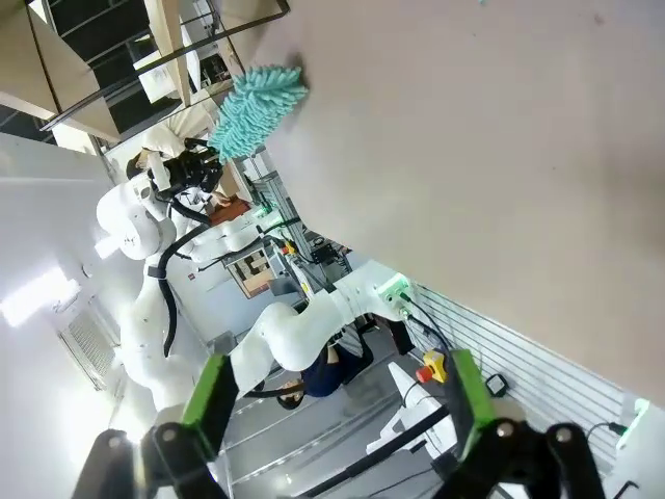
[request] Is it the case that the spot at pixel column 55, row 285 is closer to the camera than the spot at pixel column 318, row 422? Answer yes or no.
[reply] Yes
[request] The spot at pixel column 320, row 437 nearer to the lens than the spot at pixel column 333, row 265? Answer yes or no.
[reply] No
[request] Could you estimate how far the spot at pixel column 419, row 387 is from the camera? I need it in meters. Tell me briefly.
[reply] Depth: 0.97 m.
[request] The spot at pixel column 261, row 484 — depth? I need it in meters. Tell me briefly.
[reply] About 3.43 m from the camera.
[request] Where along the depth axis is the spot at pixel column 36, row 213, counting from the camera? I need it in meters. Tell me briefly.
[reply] It's 2.49 m away.
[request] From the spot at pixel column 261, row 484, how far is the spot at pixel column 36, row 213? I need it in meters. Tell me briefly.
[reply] Close to 3.43 m.
